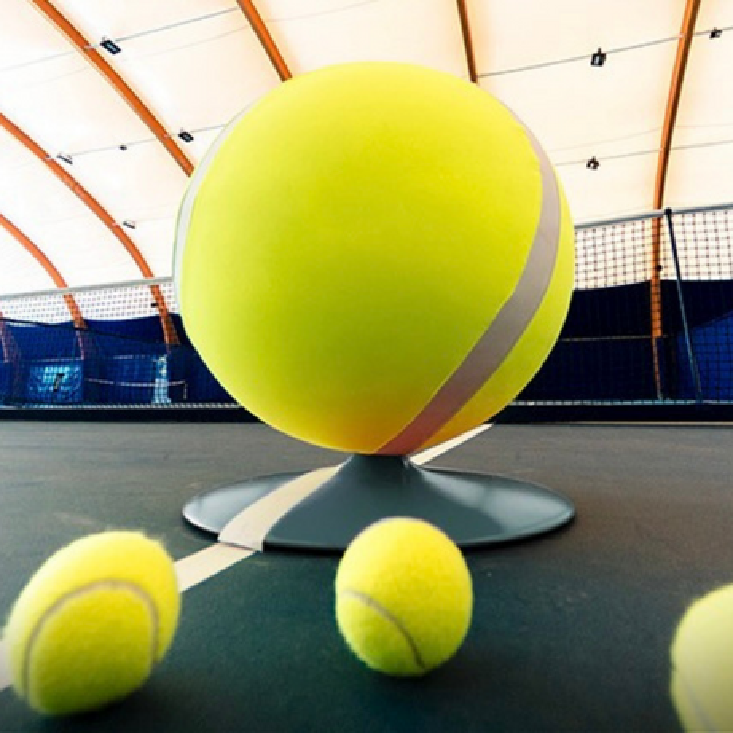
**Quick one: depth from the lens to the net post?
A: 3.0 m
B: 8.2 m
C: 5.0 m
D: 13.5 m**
C: 5.0 m

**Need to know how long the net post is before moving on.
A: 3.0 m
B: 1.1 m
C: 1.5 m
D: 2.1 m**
B: 1.1 m

